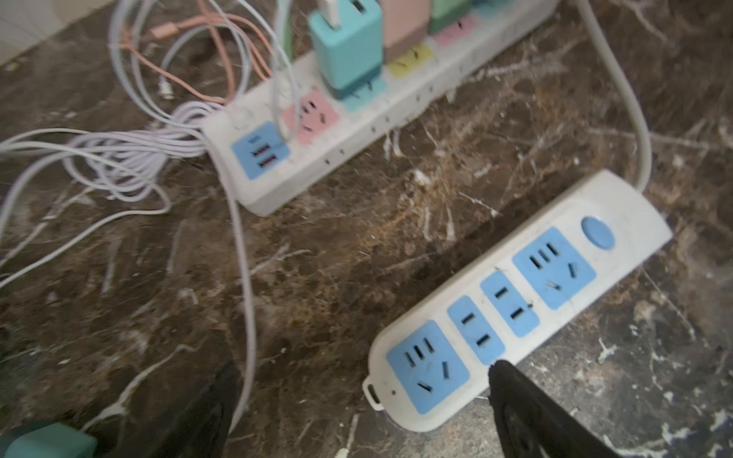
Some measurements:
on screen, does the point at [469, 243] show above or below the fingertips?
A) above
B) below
A) above
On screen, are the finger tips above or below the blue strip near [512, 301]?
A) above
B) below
B) below
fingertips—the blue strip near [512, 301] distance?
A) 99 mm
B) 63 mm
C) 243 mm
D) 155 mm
A) 99 mm
